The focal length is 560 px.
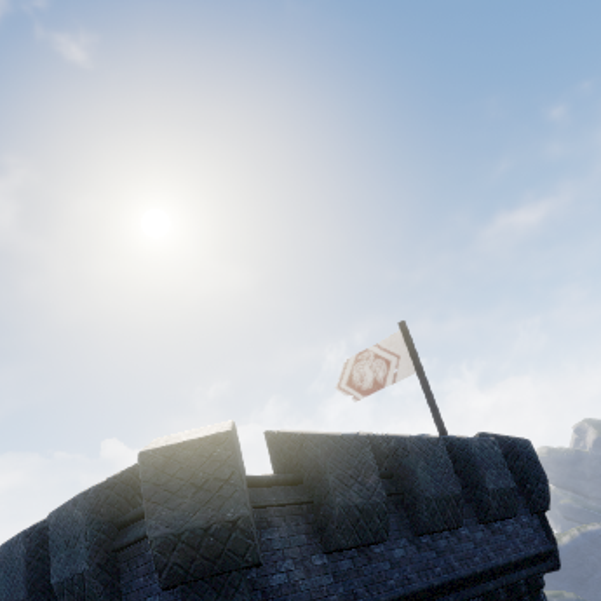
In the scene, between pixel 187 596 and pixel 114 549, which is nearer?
pixel 187 596

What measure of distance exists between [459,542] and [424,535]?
45.9 inches

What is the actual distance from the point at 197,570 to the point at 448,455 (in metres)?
6.35

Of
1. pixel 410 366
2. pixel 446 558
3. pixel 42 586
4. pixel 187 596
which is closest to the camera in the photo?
pixel 187 596

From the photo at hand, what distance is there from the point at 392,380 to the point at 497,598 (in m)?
6.69

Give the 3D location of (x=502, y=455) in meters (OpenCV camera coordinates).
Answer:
(4.75, 3.88, 13.25)

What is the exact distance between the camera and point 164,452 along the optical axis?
24.7ft

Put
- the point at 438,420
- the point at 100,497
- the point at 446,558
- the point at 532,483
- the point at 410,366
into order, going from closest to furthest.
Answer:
the point at 100,497
the point at 446,558
the point at 532,483
the point at 438,420
the point at 410,366

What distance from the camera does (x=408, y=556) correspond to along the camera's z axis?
32.1ft

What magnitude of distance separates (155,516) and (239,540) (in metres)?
1.16

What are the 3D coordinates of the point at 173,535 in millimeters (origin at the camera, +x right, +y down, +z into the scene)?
(-1686, 3197, 7006)

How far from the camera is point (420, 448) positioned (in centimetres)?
1094

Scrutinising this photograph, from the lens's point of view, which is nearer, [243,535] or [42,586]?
[243,535]

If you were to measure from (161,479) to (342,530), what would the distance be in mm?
3008

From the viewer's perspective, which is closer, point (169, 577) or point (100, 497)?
point (169, 577)

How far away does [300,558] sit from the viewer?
26.5 feet

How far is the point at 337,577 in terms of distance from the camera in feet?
27.5

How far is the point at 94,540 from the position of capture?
8.32 m

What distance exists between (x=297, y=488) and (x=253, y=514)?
1142 mm

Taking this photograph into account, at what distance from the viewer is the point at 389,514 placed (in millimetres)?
10031

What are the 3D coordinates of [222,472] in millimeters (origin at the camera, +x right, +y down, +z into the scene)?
(-1087, 2467, 7386)

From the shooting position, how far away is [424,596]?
9.60 m

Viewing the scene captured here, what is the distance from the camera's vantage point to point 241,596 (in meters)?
6.92
